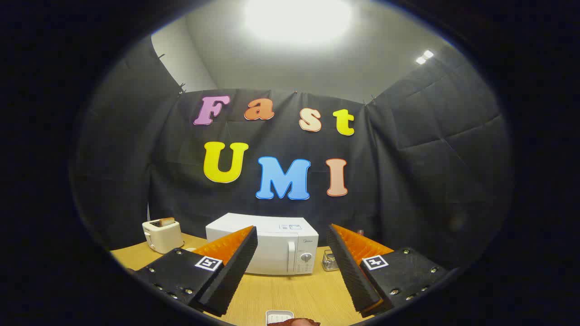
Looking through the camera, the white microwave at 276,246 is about 417 millimeters away.
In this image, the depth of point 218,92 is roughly 974 millimeters.
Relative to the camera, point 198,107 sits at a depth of 908 millimeters.
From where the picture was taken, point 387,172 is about 790 millimeters away.
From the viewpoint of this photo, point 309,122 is 1027 millimeters away.
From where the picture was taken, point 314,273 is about 443 millimeters away.
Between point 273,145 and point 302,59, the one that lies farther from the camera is point 302,59.
